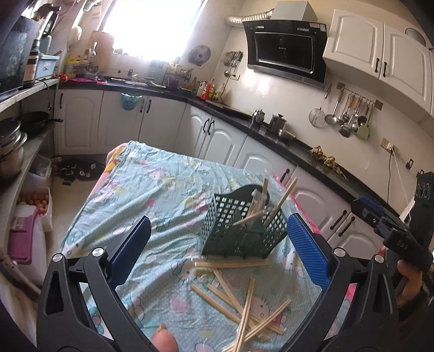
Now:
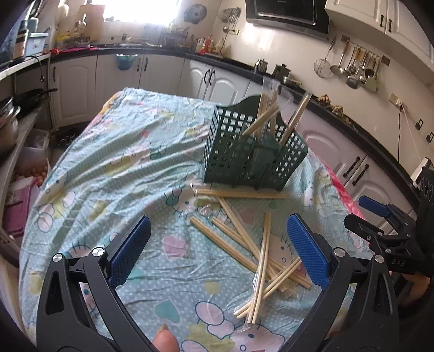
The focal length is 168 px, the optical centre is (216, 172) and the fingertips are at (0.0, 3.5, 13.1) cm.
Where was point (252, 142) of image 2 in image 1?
[242, 229]
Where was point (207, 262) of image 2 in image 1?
[203, 317]
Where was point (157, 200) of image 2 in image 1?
[165, 272]
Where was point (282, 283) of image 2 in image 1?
[259, 331]
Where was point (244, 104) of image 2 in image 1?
[239, 192]
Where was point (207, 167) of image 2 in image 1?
[205, 244]
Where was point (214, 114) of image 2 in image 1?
[212, 199]
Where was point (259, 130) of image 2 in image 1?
[248, 222]
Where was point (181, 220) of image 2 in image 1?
[184, 287]
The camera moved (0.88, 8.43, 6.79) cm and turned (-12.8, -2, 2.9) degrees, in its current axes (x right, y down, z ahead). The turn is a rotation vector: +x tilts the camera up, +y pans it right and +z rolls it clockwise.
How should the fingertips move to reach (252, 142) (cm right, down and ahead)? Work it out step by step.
Match in image 1: (242, 229)
Lens distortion: too large to triangulate
Depth by eye ≈ 25.7 cm
Right of the camera = (x - centre x) * depth / focal length = (252 - 216) * 25.7 / 168 = 5.5 cm
Down from the camera = (y - centre y) * depth / focal length = (142 - 172) * 25.7 / 168 = -4.6 cm
From the fingertips = (right, down, depth) - fingertips = (5.5, -4.6, 25.7) - (0.0, 3.5, 13.1) = (5.5, -8.1, 12.6) cm
Between the fingers? no
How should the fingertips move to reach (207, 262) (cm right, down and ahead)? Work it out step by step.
Match in image 1: (203, 317)
Lens distortion: too large to triangulate
Depth by eye ≈ 18.9 cm
Right of the camera ≈ -1.2 cm
Down from the camera ≈ 11.4 cm
From the fingertips = (right, down, depth) - fingertips = (-1.2, 11.4, 18.9) - (0.0, 3.5, 13.1) = (-1.2, 7.9, 5.8) cm
Between the fingers? no
